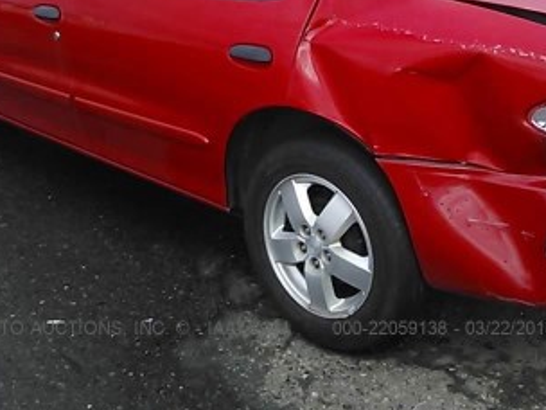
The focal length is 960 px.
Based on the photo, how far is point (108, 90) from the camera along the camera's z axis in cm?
364

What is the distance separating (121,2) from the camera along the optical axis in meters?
3.52

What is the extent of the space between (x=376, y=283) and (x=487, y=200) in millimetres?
478

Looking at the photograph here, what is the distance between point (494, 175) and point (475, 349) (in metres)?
0.79

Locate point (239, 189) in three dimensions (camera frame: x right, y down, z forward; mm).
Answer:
(-114, -54, 3335)

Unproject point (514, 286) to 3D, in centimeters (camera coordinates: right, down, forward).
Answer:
(66, 22, 264)

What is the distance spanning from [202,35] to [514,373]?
1.48 m

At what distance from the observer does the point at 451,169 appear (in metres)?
2.63

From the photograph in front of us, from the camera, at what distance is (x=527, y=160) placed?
2515 mm

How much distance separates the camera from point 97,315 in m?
3.39

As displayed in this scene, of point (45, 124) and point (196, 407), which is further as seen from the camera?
point (45, 124)

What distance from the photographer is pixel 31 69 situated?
403 cm

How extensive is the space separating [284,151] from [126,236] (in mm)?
1166

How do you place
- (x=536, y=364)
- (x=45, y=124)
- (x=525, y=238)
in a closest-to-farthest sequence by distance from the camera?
(x=525, y=238) → (x=536, y=364) → (x=45, y=124)

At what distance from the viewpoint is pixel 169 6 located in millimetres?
3342

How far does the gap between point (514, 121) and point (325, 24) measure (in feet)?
2.24

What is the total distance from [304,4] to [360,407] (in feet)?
4.00

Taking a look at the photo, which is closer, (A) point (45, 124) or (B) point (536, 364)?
(B) point (536, 364)

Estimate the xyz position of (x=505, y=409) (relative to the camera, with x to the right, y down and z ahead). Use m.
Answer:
(0.68, 0.59, 2.83)

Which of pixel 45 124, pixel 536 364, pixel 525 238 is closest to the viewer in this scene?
pixel 525 238

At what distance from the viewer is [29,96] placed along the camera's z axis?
4.10 m

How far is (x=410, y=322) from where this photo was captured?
3.03 m

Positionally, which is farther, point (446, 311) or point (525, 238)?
point (446, 311)
